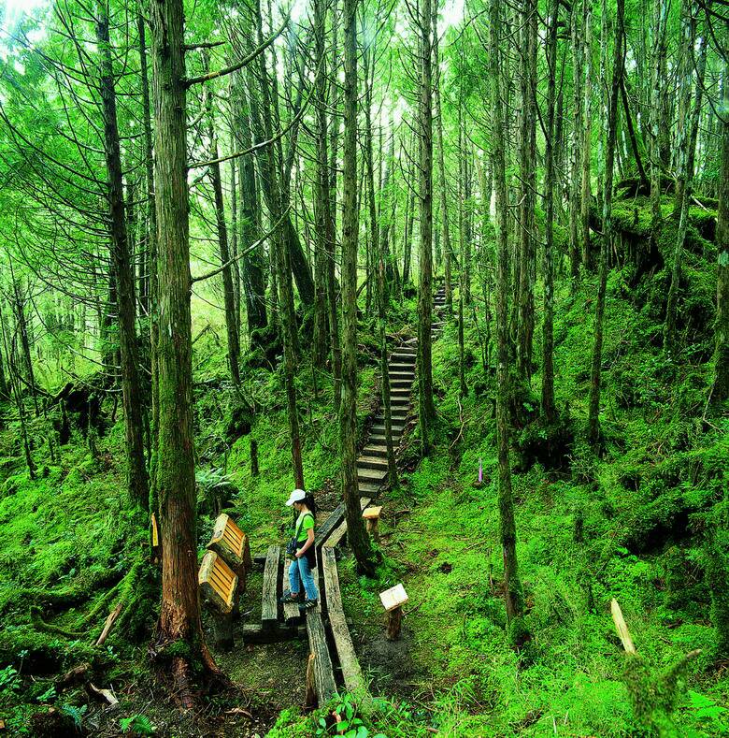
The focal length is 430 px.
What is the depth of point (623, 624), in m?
2.99
